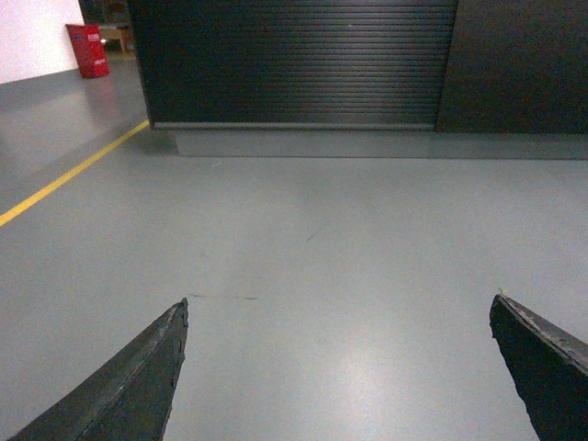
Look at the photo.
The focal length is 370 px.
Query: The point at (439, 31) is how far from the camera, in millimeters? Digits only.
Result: 1559
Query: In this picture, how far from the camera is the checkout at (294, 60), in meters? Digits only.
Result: 1.612
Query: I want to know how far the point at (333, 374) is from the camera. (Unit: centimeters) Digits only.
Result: 77.0
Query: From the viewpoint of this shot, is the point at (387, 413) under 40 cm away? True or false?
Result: False
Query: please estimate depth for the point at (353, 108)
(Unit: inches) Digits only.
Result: 66.1
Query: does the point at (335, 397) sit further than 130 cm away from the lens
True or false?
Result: False
